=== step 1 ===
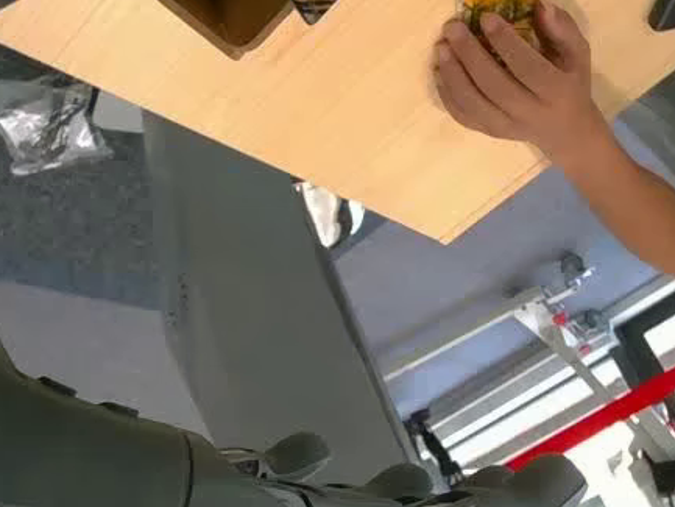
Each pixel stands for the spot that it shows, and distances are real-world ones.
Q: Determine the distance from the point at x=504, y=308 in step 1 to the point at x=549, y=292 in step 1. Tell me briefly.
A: Best guess: 18.6 cm.
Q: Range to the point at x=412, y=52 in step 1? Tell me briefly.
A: The depth is 44.3 cm.
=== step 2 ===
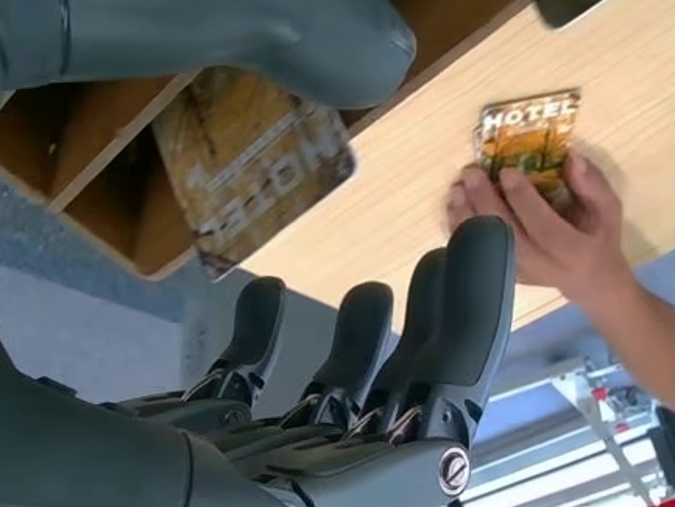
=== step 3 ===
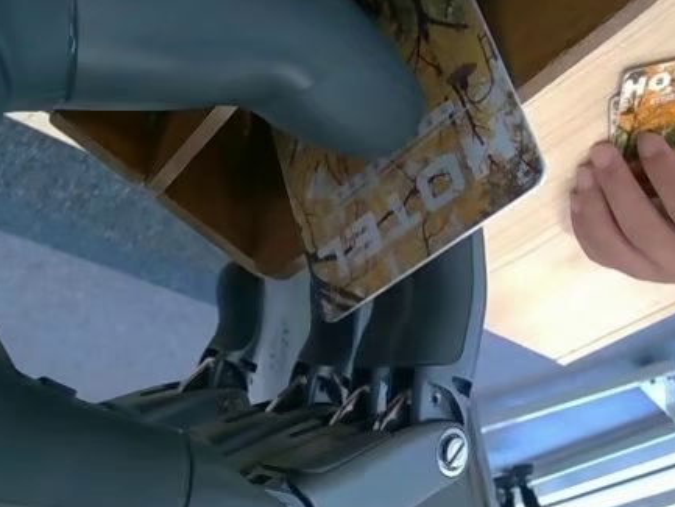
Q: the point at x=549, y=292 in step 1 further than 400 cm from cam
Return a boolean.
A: False
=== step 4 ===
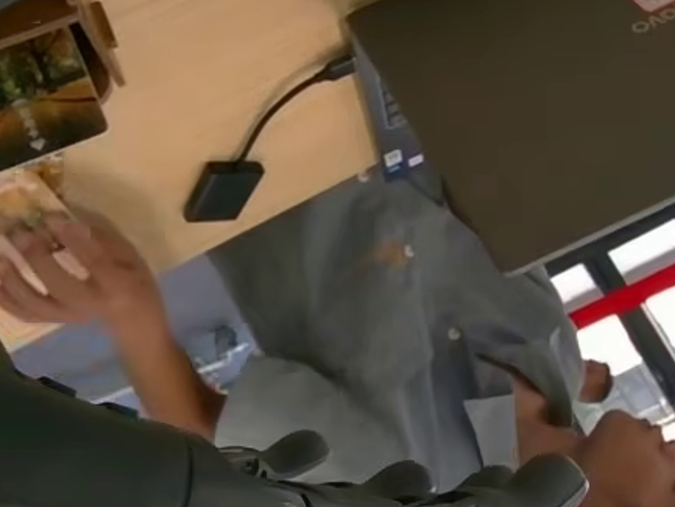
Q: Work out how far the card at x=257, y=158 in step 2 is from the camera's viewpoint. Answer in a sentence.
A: The camera is 16.9 cm from the card at x=257, y=158 in step 2.
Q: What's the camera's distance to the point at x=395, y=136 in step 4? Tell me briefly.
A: 65.3 cm, roughly.
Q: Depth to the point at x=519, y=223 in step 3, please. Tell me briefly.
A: The point at x=519, y=223 in step 3 sits about 37.6 cm away.
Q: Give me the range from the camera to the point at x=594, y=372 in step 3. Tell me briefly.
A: Depth: 233.3 cm.
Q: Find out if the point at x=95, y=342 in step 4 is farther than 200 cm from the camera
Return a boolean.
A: True
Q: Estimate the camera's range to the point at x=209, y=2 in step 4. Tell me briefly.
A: Around 44.7 cm.
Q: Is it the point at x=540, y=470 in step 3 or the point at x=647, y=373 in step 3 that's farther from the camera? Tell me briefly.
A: My answer is the point at x=540, y=470 in step 3.
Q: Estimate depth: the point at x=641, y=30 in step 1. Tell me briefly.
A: The point at x=641, y=30 in step 1 sits about 49.5 cm away.
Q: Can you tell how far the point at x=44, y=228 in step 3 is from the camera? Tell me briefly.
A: 151.9 cm.
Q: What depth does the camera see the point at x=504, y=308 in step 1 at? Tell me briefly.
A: Roughly 255.1 cm.
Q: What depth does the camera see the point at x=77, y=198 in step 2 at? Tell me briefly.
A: 20.1 cm.
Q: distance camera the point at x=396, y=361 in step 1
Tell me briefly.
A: 261.6 cm.
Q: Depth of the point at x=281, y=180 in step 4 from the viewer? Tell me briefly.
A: About 64.6 cm from the camera.
